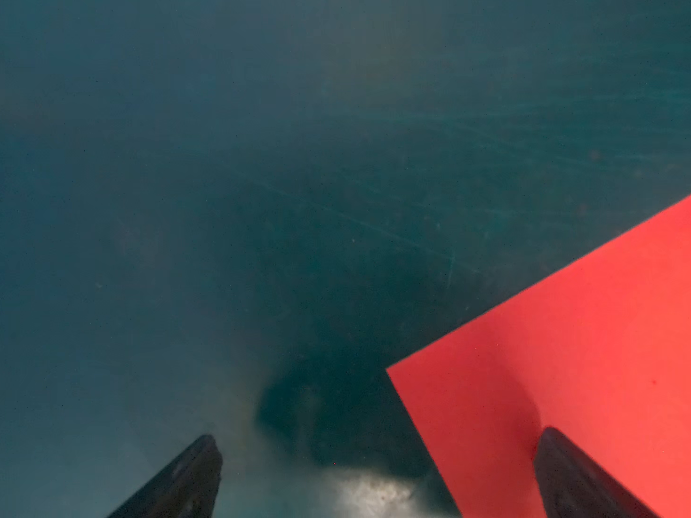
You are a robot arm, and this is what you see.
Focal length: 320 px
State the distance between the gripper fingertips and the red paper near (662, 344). around 8.8 cm
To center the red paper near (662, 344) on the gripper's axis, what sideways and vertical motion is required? right: 8.4 cm / up: 2.4 cm
